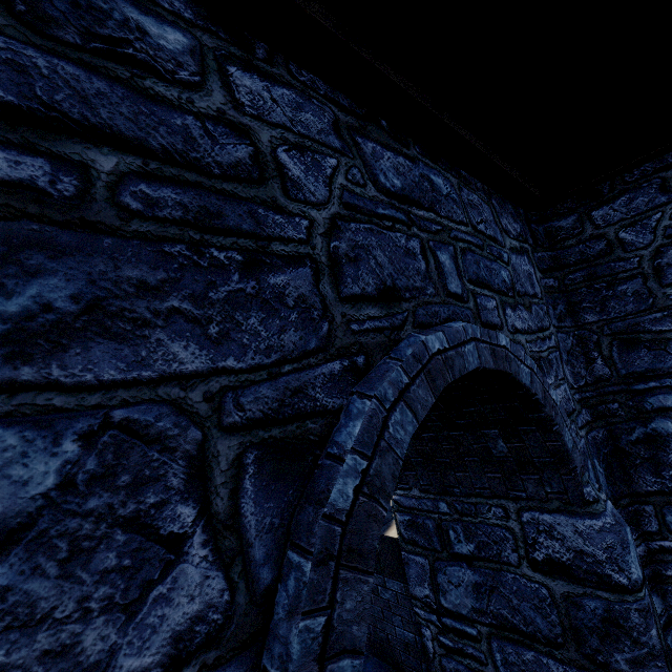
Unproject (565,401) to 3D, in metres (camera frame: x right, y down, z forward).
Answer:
(2.32, 0.66, 3.40)

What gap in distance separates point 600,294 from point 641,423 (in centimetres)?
152

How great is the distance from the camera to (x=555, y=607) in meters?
3.03

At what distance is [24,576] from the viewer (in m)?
0.68

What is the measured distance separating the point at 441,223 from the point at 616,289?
2852 millimetres

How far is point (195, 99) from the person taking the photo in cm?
126

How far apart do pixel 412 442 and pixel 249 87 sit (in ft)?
11.7

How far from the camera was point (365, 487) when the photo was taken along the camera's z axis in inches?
48.0

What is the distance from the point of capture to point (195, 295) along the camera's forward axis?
107cm

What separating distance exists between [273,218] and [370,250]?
1.93 feet

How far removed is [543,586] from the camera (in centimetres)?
309

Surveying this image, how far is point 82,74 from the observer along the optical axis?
1008 mm

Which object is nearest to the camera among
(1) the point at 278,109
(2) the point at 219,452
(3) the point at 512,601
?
(2) the point at 219,452

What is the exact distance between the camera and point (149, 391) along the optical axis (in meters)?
0.92

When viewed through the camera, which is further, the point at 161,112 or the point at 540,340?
the point at 540,340

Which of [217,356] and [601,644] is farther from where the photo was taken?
[601,644]

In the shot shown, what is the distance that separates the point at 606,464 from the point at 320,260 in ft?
13.8

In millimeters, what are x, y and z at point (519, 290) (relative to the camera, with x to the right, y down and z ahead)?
(1795, -447, 3291)

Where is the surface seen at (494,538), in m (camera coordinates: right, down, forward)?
(1.60, 2.04, 3.40)

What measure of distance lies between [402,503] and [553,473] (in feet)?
6.13

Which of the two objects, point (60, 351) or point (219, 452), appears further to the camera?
point (219, 452)

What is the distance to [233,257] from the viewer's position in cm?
120

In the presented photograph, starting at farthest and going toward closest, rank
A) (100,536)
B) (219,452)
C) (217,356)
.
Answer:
1. (217,356)
2. (219,452)
3. (100,536)
